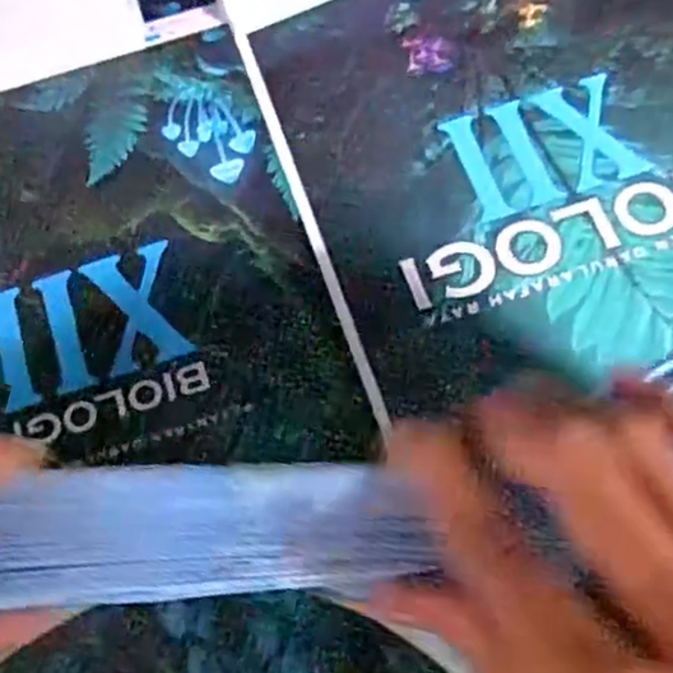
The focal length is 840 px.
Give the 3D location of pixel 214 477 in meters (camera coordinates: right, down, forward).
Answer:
(-0.033, 0.038, 0.232)

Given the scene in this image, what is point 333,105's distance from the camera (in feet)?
1.270

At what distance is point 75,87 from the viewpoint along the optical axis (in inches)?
15.57

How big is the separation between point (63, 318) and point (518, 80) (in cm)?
23.6

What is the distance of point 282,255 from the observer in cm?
36.6

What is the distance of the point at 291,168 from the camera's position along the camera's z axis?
14.88 inches

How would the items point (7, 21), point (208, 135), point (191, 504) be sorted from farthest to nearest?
point (208, 135)
point (7, 21)
point (191, 504)

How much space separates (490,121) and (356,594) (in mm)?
242

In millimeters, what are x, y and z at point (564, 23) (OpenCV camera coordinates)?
(111, -153, 404)

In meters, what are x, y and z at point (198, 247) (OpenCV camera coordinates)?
(-0.062, -0.039, 0.368)

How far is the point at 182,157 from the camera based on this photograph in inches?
15.02

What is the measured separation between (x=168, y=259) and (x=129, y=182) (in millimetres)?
45

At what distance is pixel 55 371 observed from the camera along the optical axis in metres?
0.350

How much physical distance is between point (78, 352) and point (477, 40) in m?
0.237

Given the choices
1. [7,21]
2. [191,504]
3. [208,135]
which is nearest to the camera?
[191,504]

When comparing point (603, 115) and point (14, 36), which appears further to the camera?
point (603, 115)

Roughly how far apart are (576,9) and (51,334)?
29.3cm

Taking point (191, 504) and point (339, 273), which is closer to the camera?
point (191, 504)

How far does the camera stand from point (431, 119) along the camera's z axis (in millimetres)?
387

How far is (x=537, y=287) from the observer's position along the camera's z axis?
364 millimetres

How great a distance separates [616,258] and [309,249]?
13.2 cm

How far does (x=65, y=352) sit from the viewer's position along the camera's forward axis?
0.352 metres
